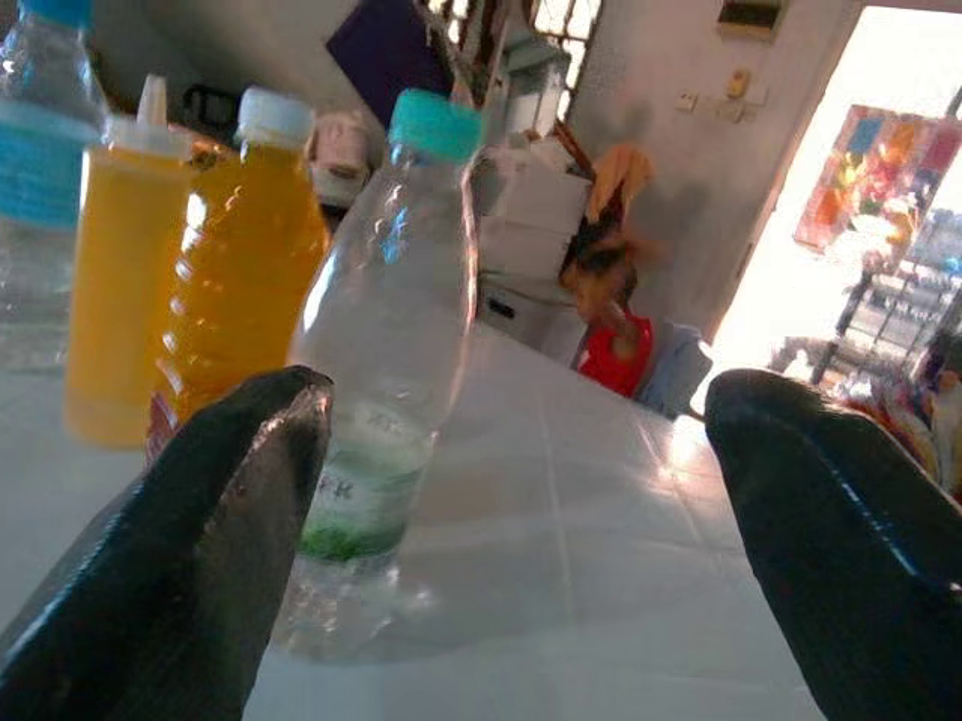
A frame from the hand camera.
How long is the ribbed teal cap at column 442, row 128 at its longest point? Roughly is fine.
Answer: 29 mm.
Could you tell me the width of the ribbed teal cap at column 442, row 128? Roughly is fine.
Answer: 17 mm.
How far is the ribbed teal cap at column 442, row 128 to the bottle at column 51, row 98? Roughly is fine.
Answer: 254 mm.
